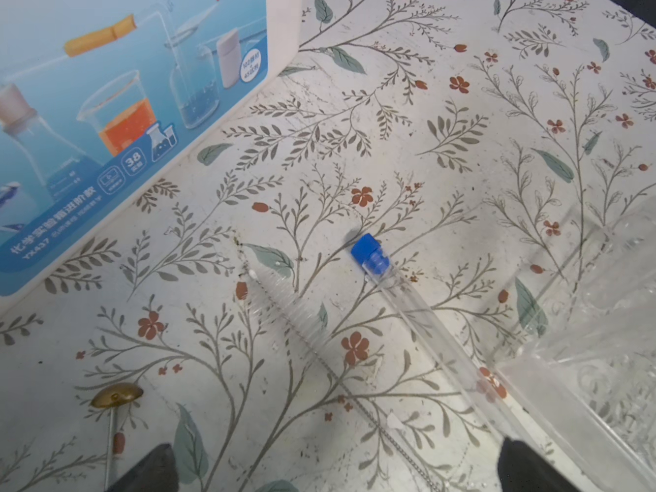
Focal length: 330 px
Ignoring left-right and up-down, how far ahead of the fingers along the approach axis is the cap seen at (366, 250)? A rough figure will do.
Answer:
about 11 cm
Looking at this wrist-camera photo, should the end effector go up or down to be pointed right at the cap seen at (366, 250)?
Answer:
up
